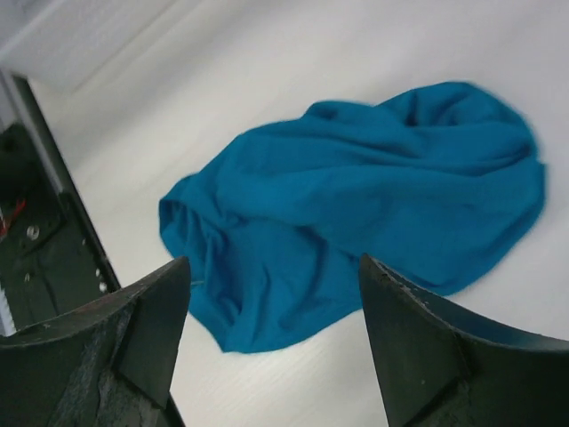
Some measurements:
Give the straight-line distance between the cloth at <423, 181> and the tool tip. (in centimeters) Answer: ~15.2 cm
